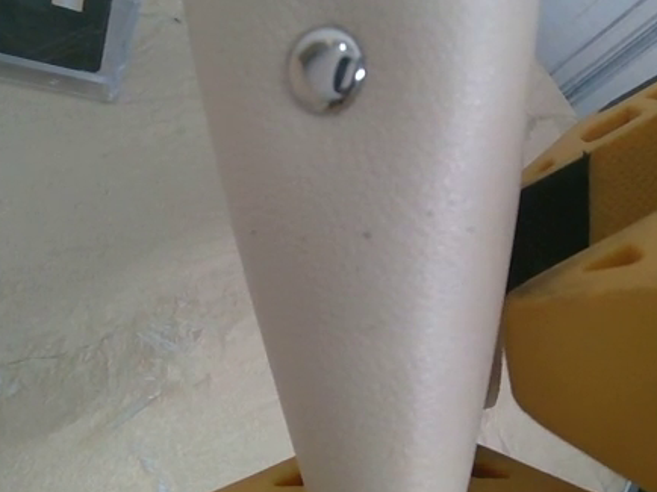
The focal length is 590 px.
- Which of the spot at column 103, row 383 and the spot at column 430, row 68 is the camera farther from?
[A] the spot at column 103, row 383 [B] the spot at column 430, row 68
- [A] the spot at column 103, row 383
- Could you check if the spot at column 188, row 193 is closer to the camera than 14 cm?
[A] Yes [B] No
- [B] No
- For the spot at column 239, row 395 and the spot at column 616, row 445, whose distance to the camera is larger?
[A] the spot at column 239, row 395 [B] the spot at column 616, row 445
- [A] the spot at column 239, row 395
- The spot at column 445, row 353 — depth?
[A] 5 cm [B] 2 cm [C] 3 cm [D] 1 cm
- [A] 5 cm
